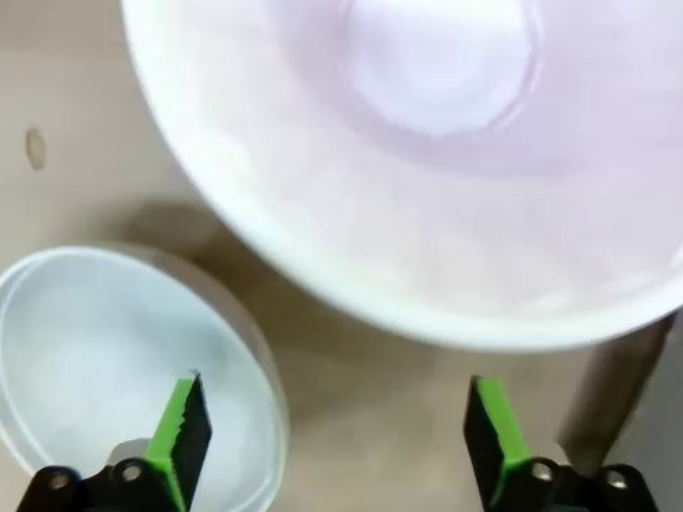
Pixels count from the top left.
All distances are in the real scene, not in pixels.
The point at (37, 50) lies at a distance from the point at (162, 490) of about 6.4 inches.
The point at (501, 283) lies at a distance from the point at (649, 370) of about 6.0 inches.
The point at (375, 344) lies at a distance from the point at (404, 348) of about 0.4 inches.
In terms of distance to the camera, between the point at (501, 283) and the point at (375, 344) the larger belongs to the point at (375, 344).
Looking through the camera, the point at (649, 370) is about 6.7 inches away.
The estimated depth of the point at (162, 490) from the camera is 3.4 inches.
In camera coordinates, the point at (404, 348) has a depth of 6.9 inches.
